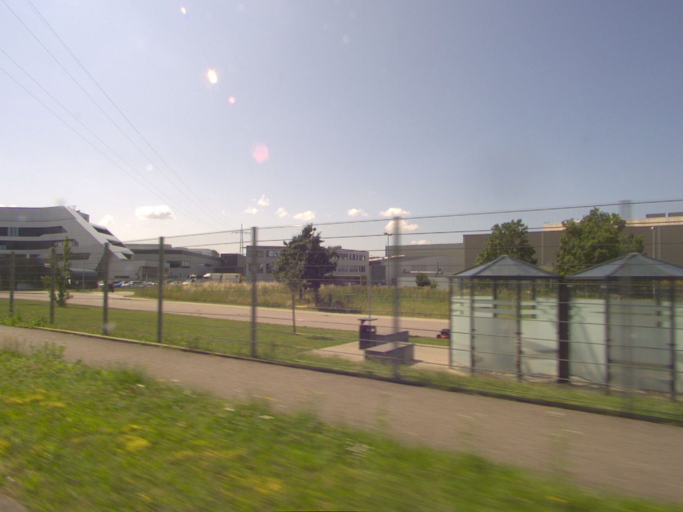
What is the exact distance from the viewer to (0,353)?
21.1 ft

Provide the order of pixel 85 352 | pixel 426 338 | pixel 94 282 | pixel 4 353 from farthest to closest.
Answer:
pixel 426 338
pixel 94 282
pixel 85 352
pixel 4 353

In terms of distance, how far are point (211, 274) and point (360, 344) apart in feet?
28.6

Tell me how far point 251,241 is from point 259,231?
23 cm

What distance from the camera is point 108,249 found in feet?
30.2

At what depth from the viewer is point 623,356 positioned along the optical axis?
8.74 m

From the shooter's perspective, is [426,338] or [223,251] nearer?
[223,251]

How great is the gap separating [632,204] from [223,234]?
5746 millimetres

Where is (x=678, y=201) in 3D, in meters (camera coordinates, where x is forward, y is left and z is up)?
(4.22, -3.23, 0.51)

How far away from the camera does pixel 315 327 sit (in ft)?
67.5

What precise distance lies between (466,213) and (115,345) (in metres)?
6.87

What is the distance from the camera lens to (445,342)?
16.0 meters

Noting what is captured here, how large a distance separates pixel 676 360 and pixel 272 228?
798 centimetres

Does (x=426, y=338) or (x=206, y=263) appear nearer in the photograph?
(x=206, y=263)

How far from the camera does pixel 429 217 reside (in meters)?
5.47

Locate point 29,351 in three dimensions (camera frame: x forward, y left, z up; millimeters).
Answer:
(6495, 5050, -1484)

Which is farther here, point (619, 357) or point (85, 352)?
point (619, 357)

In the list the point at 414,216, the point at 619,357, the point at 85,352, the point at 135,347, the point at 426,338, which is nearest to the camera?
the point at 414,216

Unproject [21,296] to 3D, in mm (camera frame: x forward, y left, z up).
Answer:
(11438, 9101, -1109)

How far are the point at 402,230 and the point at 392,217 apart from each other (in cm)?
21

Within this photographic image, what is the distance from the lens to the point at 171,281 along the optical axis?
7.92m

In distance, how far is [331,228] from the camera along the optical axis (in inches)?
244

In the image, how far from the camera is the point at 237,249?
709 cm
